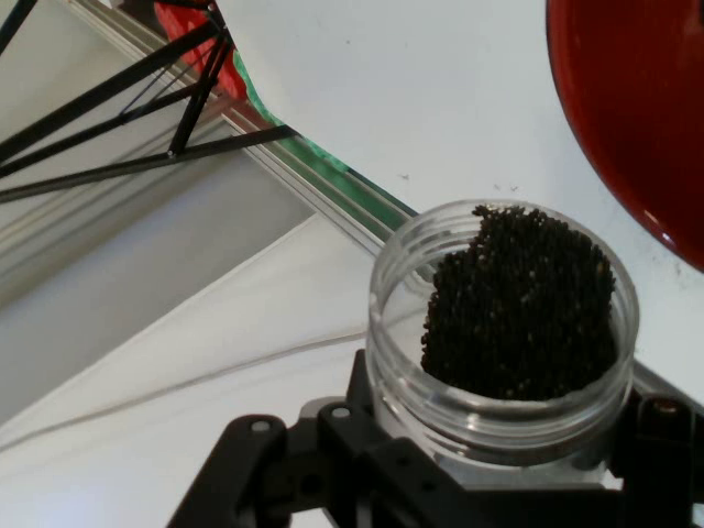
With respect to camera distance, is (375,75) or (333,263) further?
(333,263)

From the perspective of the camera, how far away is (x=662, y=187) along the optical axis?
257mm

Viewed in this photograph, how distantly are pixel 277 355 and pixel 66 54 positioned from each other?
1.093 metres

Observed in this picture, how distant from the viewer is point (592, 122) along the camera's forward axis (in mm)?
258

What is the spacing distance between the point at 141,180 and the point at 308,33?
60.2cm

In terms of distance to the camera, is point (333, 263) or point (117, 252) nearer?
point (333, 263)

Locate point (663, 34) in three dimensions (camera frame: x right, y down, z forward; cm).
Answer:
(11.4, -8.4, 24.6)

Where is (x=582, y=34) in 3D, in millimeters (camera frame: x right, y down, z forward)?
(83, -83, 241)

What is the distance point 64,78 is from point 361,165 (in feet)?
3.564

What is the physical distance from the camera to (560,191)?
0.407 m

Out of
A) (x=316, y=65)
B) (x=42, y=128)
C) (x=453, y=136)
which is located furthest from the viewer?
(x=42, y=128)

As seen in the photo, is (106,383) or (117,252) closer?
(106,383)

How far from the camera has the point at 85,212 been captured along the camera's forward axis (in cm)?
104.9

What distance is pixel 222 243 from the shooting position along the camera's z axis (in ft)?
3.229

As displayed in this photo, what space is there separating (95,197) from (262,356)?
1.433 ft

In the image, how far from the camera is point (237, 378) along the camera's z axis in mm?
801

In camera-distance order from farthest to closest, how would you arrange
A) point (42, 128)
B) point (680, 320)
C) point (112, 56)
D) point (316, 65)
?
point (112, 56) → point (42, 128) → point (316, 65) → point (680, 320)

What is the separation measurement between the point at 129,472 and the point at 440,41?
58.2 centimetres

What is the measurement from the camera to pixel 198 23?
3.421 feet

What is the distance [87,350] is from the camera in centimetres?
89.5

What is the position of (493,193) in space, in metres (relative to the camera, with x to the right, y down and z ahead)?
(0.101, -0.051, 0.475)

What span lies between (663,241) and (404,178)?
0.347 meters

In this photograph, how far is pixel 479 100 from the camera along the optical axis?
0.420 meters
